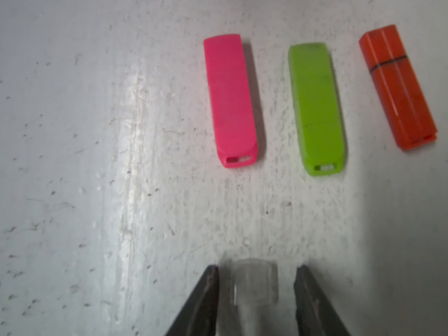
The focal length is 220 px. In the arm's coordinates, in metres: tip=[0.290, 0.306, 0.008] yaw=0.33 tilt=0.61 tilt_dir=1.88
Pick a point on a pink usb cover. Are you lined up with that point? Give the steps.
Pink usb cover: at (231, 108)
Going straight down, the gripper lands at: (258, 277)
Gap right in the picture ≈ -0.012 m
Gap up in the picture ≈ 0.067 m
Picture right, in the arm's axes = (cos(yaw), sin(yaw)) = (cos(0.33), sin(0.33)) = (0.946, 0.324)
Picture up, in the arm's axes = (-sin(yaw), cos(yaw)) = (-0.324, 0.946)
Move = gap right · picture right + gap up · picture up = -0.012 · (0.946, 0.324) + 0.067 · (-0.324, 0.946) = (-0.033, 0.059) m
Target = tip + move = (0.290, 0.306) + (-0.033, 0.059) = (0.257, 0.365) m
Distance to move = √((-0.033)² + 0.059²) = 0.068 m
Lined up (within 0.02 m)? 0.068 ≥ 0.02, so no
